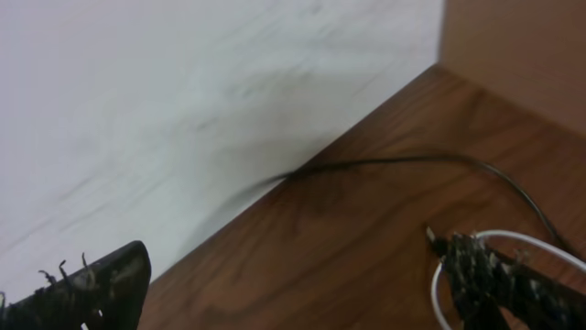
Find the depth of the spot at (219, 91). (Unit: cm) Roughly is fine.
25
The spot at (224, 235) to the spot at (454, 16), how far (cm)? Roughly is fine.
36
Tell me the distance from the viewpoint to the spot at (561, 51). (Unit: cm) Roughly is fine.
26
the depth at the spot at (454, 16) (cm)? Roughly is fine.
32
I'd like the distance from the camera to the spot at (224, 235). (Unit: cm) Roughly is fine.
34
Give the depth of the spot at (206, 50) relative to the camera. (Unit: cm) Roughly is fine.
22
From where this photo was taken, how far away is the spot at (414, 111) (cm)? Roughly is fine.
36
